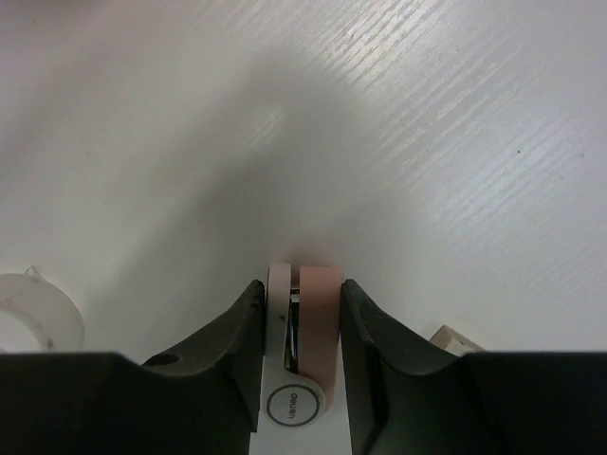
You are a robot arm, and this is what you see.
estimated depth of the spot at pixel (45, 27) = 12.7 cm
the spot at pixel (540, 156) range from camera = 14.0 cm
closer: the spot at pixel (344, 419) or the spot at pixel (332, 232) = the spot at pixel (332, 232)
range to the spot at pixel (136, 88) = 13.3 cm
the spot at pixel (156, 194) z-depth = 14.6 cm
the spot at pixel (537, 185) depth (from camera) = 14.4 cm
